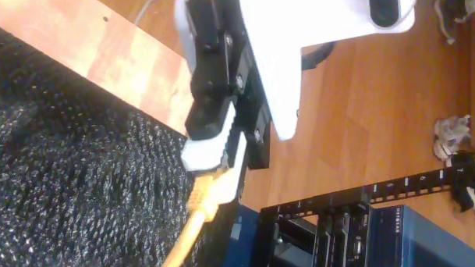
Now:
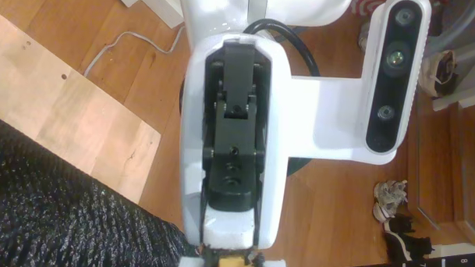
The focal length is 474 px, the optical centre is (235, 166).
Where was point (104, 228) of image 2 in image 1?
[151, 154]
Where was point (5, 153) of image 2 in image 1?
[57, 87]
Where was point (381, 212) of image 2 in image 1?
[442, 150]
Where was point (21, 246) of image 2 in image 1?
[79, 169]
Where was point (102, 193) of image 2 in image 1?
[148, 122]
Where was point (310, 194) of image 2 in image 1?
[364, 135]
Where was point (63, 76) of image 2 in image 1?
[105, 19]
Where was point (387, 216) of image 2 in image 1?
[448, 153]
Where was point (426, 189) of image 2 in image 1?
out of view
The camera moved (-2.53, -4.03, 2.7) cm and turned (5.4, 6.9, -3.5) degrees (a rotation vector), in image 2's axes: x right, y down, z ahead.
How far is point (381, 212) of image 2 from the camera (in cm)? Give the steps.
Match in image 1: (442, 150)
Lens distortion: small
With the camera's turn undone = (442, 150) rotated by (-5.4, -6.9, 3.5) degrees = (377, 205)
Shift in y = 205 − 212 = -7 px, too small to triangulate
Depth ≈ 294.2 cm
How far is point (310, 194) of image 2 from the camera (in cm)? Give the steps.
Match in image 1: (364, 135)
Lens distortion: small
With the camera's turn undone = (364, 135) rotated by (-5.4, -6.9, 3.5) degrees = (305, 186)
Shift in y = 186 − 194 = -8 px, too small to triangulate
Depth ≈ 247.0 cm
